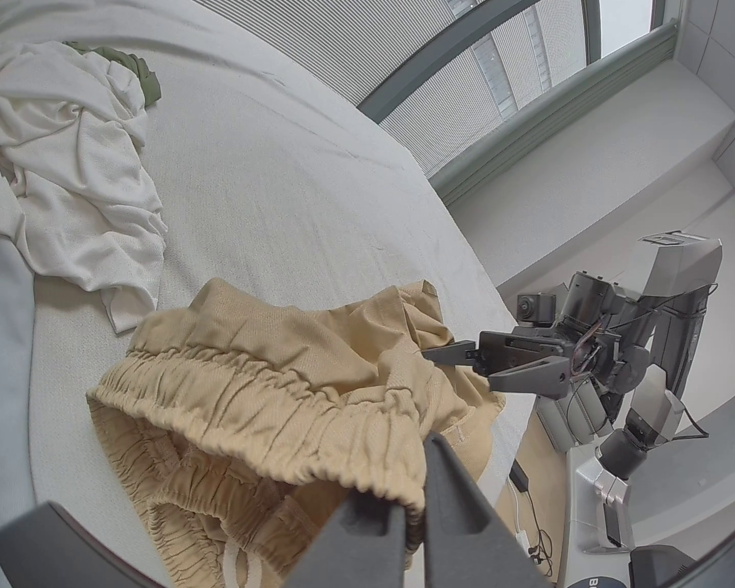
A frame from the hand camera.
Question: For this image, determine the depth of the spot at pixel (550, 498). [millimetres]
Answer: Close to 1233mm.

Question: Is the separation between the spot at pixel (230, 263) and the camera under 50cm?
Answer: Yes

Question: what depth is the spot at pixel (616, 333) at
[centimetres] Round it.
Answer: Somewhere near 22cm.

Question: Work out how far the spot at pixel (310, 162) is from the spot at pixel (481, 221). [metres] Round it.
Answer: Around 1.84m, point to point.

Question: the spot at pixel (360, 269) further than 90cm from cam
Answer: No

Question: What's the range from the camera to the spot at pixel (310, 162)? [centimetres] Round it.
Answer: Roughly 44cm.

